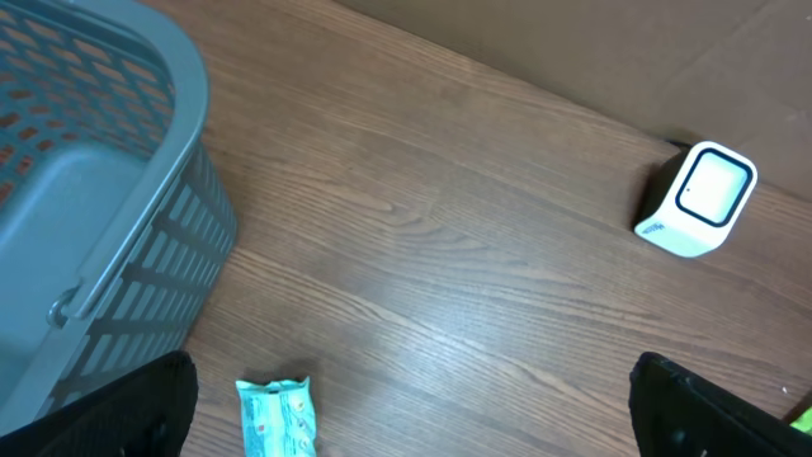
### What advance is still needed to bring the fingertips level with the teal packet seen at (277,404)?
221 mm.

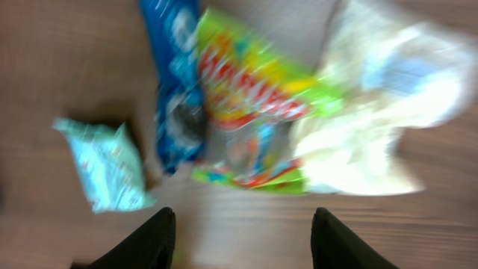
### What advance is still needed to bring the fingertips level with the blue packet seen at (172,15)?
148 mm.

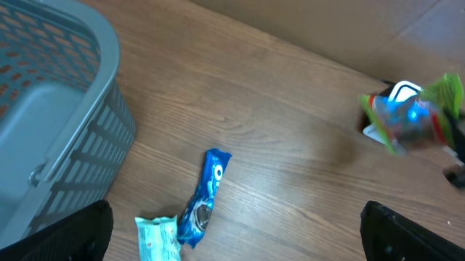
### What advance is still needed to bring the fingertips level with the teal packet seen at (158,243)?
210 mm.

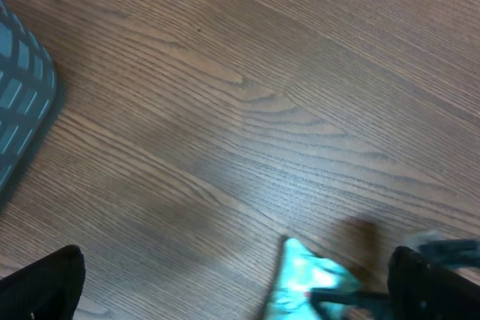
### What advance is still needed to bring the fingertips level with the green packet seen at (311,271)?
152 mm.

